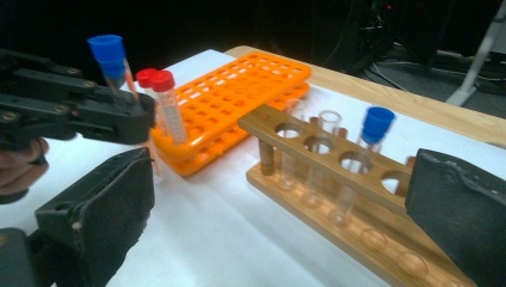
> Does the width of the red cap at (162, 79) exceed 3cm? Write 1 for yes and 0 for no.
0
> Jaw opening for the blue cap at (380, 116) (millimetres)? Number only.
15
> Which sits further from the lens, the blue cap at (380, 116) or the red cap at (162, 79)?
red cap
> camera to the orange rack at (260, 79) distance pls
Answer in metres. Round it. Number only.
0.37
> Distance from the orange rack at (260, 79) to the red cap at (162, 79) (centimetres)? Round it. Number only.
18
